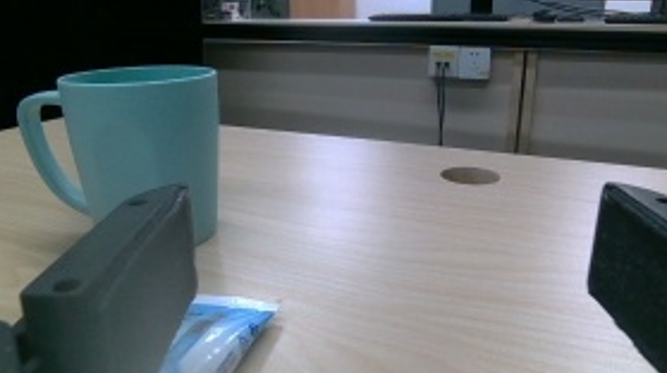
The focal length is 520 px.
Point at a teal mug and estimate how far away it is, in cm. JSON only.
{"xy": [139, 111], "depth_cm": 26.5}
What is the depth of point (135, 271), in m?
0.074
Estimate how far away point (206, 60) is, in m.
1.768
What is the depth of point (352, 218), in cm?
35.4
